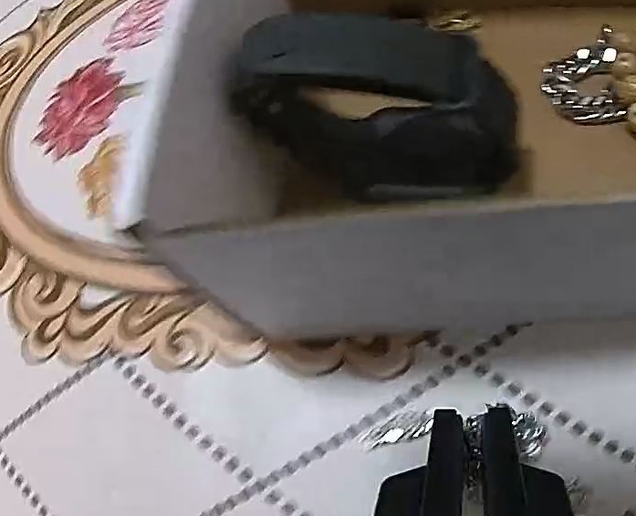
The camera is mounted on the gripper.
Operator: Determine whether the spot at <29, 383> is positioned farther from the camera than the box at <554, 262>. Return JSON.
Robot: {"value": true}
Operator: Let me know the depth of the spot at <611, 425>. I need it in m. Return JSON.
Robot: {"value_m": 0.120}
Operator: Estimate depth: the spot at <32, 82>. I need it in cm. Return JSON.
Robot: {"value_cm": 23.1}
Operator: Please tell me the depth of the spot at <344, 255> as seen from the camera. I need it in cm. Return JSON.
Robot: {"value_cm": 9.3}
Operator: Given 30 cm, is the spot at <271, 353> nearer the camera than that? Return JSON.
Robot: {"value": true}
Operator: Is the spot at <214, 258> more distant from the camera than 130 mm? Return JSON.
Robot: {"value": false}
